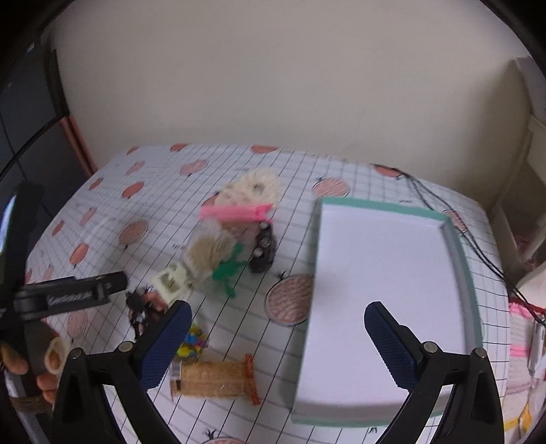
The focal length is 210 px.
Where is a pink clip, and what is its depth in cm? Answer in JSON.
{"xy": [224, 213], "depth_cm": 28.4}
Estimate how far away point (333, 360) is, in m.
0.189
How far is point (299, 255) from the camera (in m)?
0.278
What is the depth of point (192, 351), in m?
0.192
